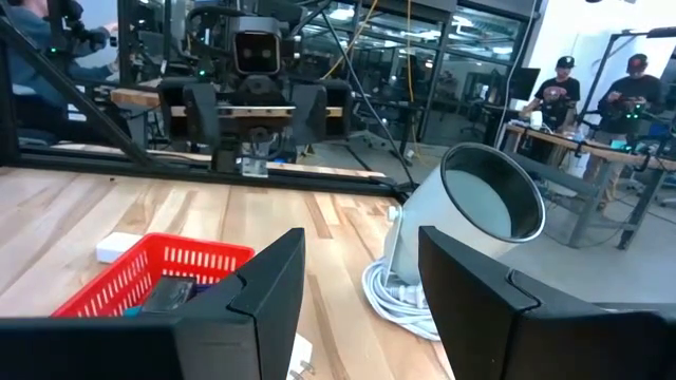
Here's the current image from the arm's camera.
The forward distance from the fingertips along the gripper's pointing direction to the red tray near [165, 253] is 21.4 centimeters.
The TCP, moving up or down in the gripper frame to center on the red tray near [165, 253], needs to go 13.6 centimeters down.
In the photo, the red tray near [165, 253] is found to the left of the gripper.
